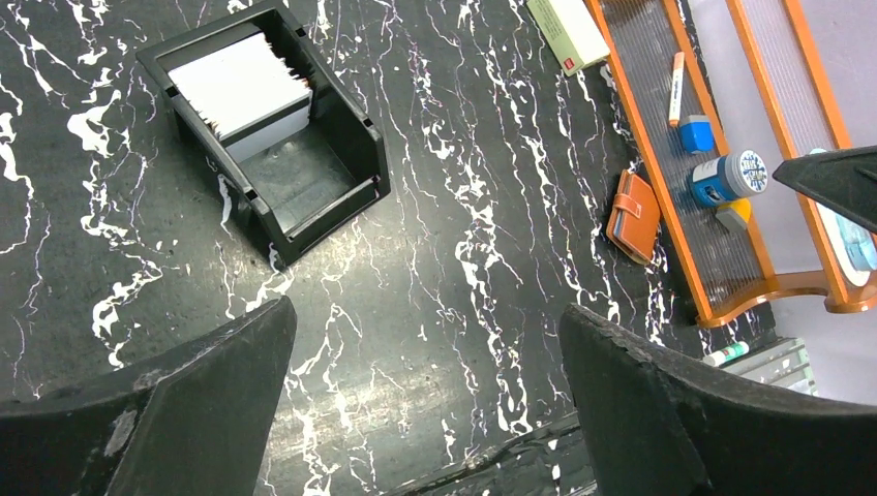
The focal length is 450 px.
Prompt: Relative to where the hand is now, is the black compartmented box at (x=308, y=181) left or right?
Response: Left, as far as I can tell.

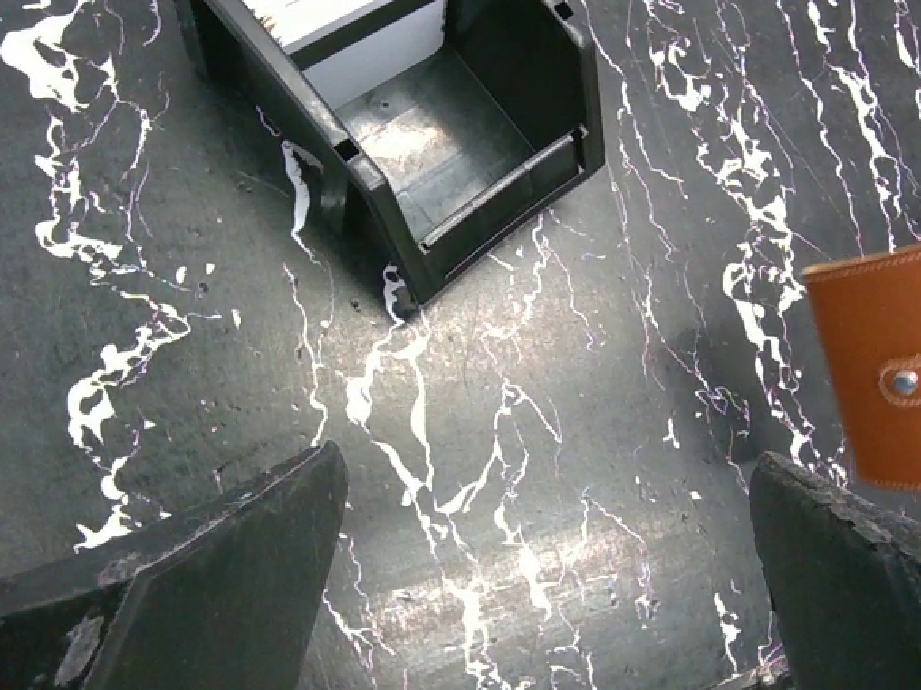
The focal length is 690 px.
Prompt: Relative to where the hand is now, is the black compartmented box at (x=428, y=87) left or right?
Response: Left, as far as I can tell.

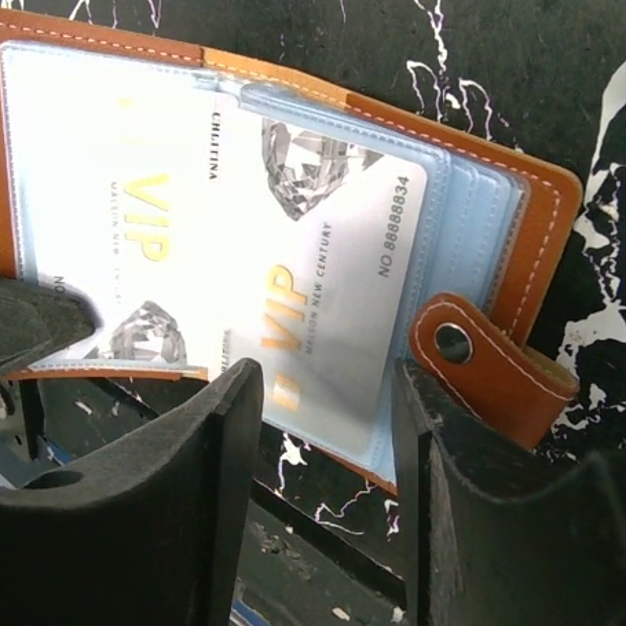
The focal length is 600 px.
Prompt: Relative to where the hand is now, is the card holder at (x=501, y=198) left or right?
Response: Right, as far as I can tell.

